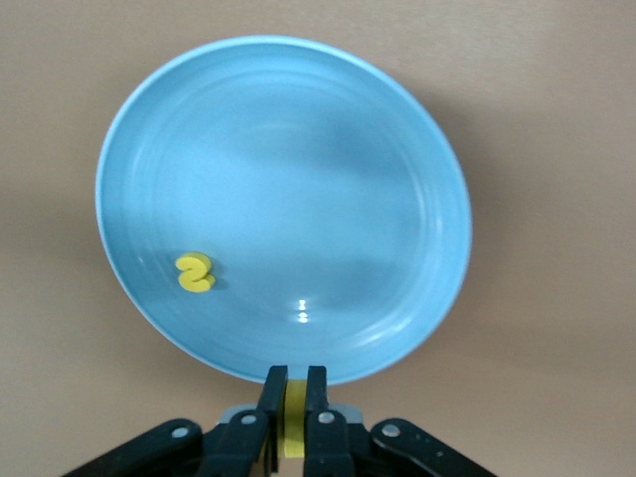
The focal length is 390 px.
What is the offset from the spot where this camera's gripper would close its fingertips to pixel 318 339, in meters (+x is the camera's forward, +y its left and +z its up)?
(0.082, -0.009, 0.001)

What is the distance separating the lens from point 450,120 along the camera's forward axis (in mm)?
191

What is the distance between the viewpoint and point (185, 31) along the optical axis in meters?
0.186

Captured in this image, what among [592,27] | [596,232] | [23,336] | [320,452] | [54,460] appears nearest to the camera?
[320,452]

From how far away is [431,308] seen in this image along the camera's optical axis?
213mm

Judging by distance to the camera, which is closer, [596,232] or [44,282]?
[596,232]

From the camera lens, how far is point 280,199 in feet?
0.698

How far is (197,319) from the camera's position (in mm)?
244

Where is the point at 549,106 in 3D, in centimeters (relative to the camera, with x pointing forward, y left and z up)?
(18.3, -11.0, 6.5)

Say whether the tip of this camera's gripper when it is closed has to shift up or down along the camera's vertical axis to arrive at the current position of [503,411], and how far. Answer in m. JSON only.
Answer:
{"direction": "down", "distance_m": 0.056}

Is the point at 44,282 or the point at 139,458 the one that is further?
the point at 44,282

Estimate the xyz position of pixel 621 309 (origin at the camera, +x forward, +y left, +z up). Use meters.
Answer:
(0.225, -0.177, -0.039)

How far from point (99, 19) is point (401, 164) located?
0.543 feet

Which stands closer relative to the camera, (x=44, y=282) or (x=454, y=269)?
(x=454, y=269)

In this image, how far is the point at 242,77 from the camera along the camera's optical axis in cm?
18.3

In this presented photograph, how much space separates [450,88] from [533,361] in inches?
7.07

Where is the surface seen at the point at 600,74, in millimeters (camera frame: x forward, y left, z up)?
(175, -128, 77)

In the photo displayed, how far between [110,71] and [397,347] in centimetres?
21.6

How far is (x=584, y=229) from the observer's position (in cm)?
20.7

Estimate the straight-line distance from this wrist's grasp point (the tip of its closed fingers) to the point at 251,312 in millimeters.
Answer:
91

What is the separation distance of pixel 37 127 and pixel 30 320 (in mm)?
147

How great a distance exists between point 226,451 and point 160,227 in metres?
0.158

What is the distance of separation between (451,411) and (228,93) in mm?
253

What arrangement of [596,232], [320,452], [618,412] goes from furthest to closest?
[618,412] → [596,232] → [320,452]

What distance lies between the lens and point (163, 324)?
238 millimetres

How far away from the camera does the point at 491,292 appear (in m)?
0.230

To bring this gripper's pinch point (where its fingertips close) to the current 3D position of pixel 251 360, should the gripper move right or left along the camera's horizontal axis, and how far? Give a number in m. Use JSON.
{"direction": "left", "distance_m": 0.034}
